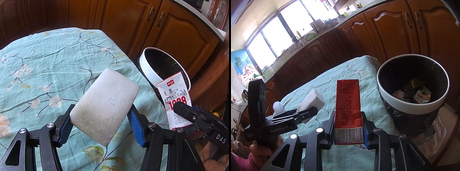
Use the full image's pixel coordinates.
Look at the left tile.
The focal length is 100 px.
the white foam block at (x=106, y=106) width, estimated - 4.8 centimeters
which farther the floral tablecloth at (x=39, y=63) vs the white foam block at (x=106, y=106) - The floral tablecloth
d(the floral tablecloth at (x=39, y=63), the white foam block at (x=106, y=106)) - 21.7 centimeters
